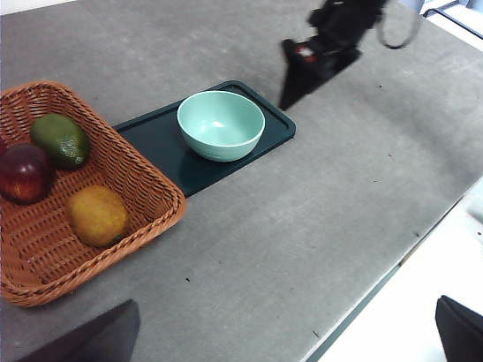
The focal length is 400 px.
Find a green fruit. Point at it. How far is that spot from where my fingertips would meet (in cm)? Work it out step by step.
Where the fingertips would meet: at (292, 308), depth ≈ 12.3 cm
Green fruit: at (60, 141), depth ≈ 47.7 cm
Forward = object depth - fingertip depth = 47.7 - 12.3 = 35.4 cm
Right of the fingertips ≈ -27.2 cm
Down from the fingertips ≈ -11.4 cm
Total distance = sqrt(forward^2 + right^2 + down^2) = sqrt(35.4^2 + (-27.2)^2 + (-11.4)^2) = 46.1 cm
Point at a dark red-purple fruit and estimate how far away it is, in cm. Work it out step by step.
Location: (25, 172)
Edge pixels: (27, 143), (27, 204)
Span in pixels = 204 - 143 = 61 px
Real span ≈ 6.9 cm
Depth = focal length * real span / span in pixels = 400 * 6.9 / 61 = 45.2 cm
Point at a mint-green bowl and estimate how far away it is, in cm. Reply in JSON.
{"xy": [221, 124], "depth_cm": 61.9}
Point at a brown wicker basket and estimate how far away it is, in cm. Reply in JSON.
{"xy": [151, 182], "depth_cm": 46.6}
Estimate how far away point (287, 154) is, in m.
0.624
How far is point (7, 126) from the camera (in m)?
0.513
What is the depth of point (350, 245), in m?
0.534
